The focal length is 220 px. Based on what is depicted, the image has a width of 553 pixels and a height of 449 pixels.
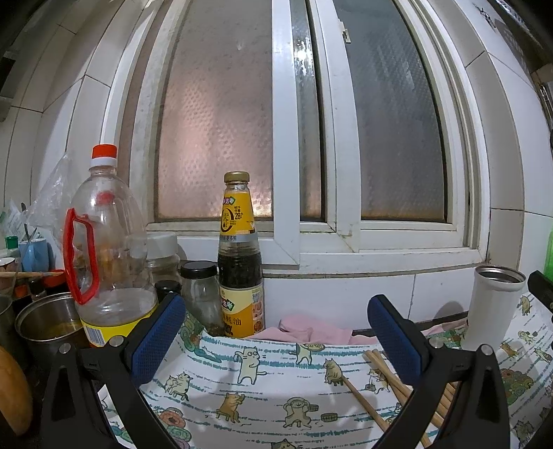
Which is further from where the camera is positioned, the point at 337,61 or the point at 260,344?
the point at 337,61

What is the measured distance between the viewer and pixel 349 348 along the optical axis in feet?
0.789

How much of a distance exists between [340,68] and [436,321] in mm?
483

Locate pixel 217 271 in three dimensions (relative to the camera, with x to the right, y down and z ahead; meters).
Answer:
(-0.081, 0.064, 0.284)

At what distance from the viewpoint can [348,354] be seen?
0.233m

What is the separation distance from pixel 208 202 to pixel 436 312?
0.464m

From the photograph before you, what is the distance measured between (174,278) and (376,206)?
37.1 centimetres

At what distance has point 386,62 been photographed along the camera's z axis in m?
0.349

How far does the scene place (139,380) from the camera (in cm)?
5.3

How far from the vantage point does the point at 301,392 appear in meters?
0.180

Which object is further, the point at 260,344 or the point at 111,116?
the point at 111,116

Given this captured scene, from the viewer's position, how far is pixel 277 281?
316mm

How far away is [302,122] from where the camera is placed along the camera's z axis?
334 millimetres

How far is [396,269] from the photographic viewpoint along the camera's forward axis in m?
0.309

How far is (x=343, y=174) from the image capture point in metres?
0.320

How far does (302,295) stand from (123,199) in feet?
0.889

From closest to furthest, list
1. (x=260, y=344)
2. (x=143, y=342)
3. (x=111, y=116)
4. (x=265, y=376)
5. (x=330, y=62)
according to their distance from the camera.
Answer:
(x=143, y=342)
(x=265, y=376)
(x=260, y=344)
(x=330, y=62)
(x=111, y=116)

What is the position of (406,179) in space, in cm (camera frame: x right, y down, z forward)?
(26.3, -9.3, 37.6)

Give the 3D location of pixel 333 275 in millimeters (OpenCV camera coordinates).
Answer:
(88, 77, 319)

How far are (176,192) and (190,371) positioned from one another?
307 mm

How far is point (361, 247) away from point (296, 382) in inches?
10.00

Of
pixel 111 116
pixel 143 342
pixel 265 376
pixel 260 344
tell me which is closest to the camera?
pixel 143 342

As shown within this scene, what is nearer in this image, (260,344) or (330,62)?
(260,344)
